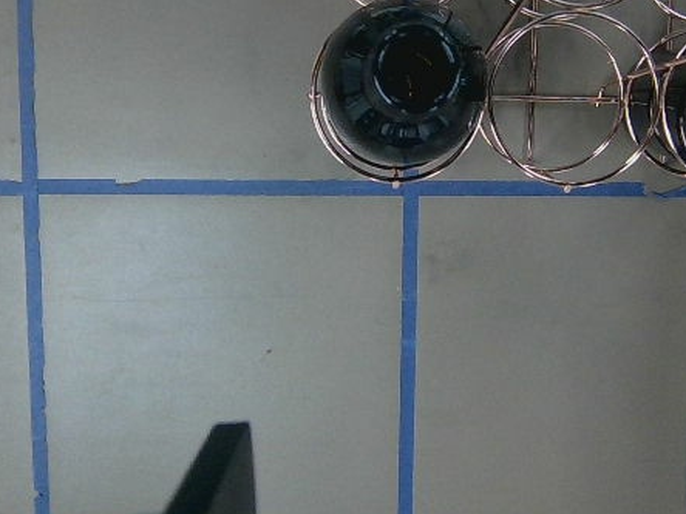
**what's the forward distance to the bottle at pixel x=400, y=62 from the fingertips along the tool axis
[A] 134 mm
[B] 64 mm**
[A] 134 mm

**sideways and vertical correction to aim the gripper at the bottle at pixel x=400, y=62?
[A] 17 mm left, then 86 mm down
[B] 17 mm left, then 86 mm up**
[B] 17 mm left, then 86 mm up

